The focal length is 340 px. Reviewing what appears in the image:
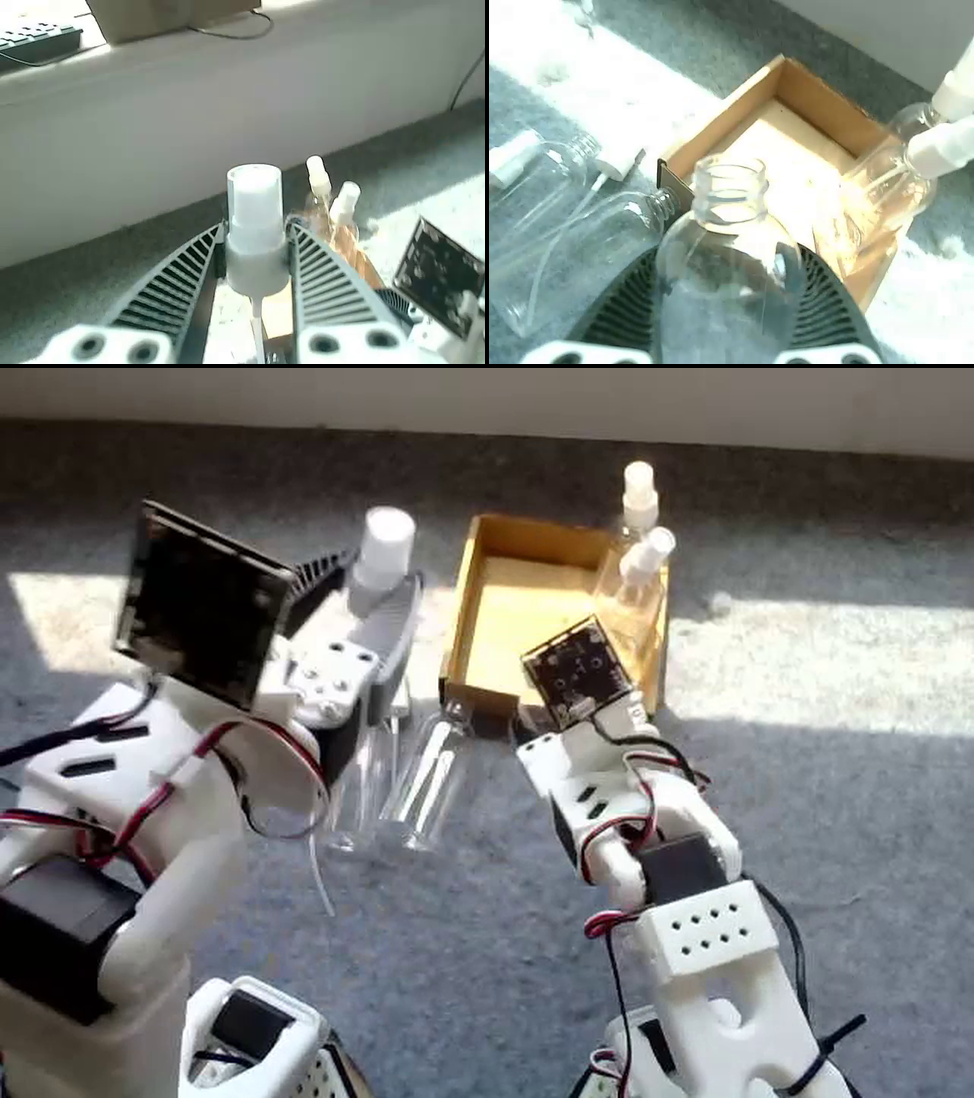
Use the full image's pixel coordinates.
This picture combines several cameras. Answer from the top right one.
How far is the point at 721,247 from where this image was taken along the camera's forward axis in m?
0.099

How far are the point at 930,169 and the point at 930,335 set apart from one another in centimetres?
14.8

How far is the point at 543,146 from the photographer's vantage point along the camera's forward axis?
0.808ft

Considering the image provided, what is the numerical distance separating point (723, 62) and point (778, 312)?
0.280m

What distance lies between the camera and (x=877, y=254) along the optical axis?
0.761 ft

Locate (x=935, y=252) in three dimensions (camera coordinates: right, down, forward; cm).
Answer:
(16.1, 5.7, 28.2)

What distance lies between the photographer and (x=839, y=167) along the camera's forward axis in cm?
29.9

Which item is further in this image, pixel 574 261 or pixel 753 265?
pixel 574 261

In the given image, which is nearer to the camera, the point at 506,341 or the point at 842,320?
the point at 842,320

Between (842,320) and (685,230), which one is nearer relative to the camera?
(842,320)

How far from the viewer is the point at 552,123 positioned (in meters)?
0.257

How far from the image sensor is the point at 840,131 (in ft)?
0.981

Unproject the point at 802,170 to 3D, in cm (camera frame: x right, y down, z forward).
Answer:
(5.4, -1.0, 28.9)

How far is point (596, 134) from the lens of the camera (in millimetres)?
262

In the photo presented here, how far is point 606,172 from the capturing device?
244mm

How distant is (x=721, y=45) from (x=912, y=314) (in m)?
0.289

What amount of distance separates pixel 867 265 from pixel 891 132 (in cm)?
9.2

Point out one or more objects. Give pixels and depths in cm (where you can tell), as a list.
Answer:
- clear uncapped bottle (728, 250)
- box (750, 101): 27.8 cm
